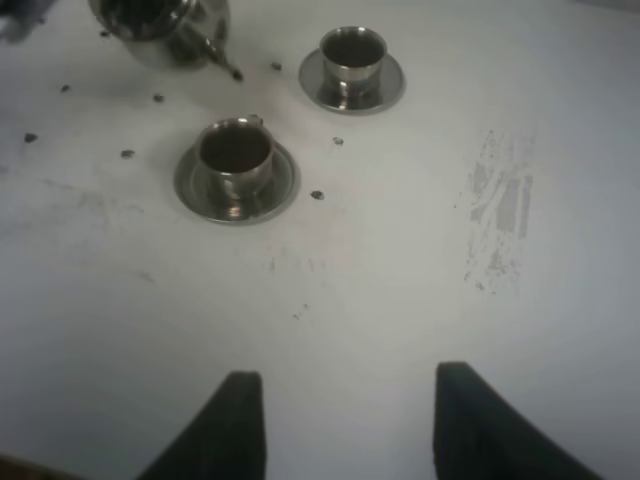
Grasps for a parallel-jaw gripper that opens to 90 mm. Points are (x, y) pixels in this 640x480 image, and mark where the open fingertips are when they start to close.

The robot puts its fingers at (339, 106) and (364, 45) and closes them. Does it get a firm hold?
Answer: Yes

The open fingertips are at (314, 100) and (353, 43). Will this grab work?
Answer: Yes

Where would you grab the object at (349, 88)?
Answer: [[305, 65], [396, 90]]

